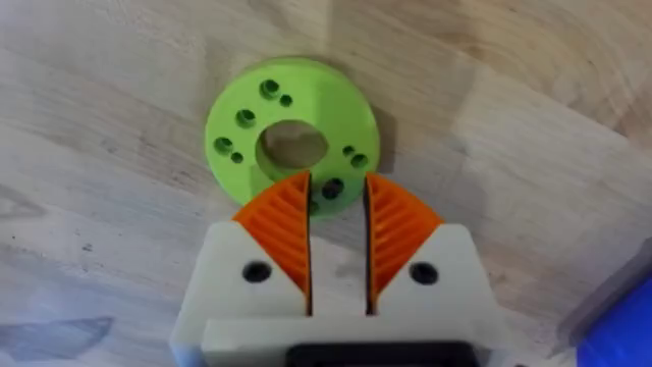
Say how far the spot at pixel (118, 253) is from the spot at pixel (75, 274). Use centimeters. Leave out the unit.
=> 4.1
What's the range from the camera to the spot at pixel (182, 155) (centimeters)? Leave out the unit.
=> 21.0
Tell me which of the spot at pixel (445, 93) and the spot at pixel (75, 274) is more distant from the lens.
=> spot at pixel (75, 274)
